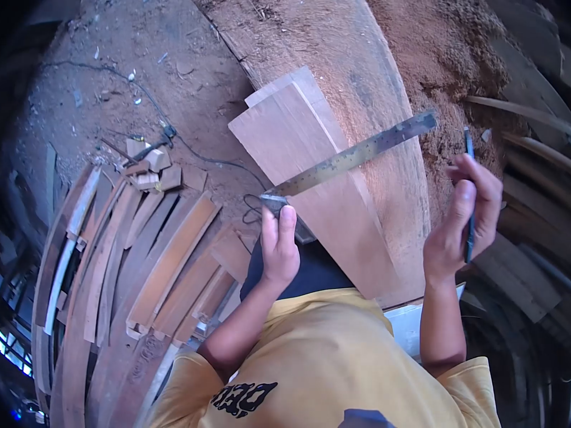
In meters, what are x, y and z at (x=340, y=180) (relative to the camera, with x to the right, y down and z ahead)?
(0.070, -0.043, 0.275)

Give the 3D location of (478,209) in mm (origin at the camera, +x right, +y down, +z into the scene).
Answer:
(190, -7, 155)

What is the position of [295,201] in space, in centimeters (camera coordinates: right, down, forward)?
(1.4, -1.7, 30.1)

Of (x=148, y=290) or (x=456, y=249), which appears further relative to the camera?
(x=148, y=290)

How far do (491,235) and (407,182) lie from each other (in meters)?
0.209

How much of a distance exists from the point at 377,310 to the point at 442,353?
0.242 m

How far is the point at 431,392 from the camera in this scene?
0.151 metres

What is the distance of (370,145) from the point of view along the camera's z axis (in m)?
0.239

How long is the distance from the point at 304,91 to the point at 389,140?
0.386 ft

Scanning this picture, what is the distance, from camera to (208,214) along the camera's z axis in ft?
3.922

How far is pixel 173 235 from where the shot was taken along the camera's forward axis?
1.087 metres

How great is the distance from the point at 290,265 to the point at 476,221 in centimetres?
25.3

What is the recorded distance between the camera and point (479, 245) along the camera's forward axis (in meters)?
0.156

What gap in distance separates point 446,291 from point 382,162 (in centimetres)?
22.2

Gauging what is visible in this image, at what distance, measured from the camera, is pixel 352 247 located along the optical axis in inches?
13.99

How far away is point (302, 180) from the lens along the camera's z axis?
0.277 meters

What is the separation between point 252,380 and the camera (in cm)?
19.7

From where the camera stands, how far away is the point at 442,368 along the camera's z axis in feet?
0.797

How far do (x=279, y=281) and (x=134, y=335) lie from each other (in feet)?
3.537
